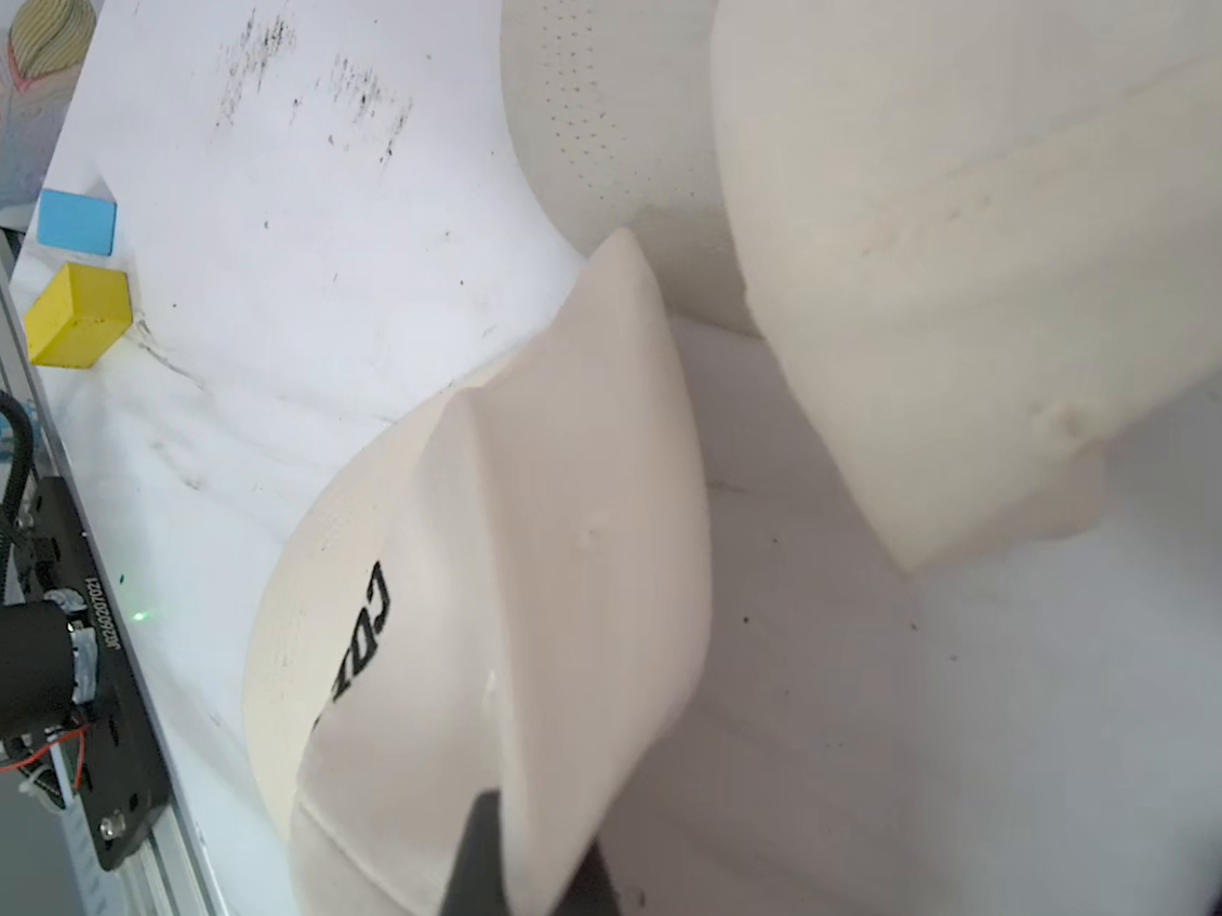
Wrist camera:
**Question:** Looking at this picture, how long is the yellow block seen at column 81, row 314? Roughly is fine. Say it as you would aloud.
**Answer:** six centimetres

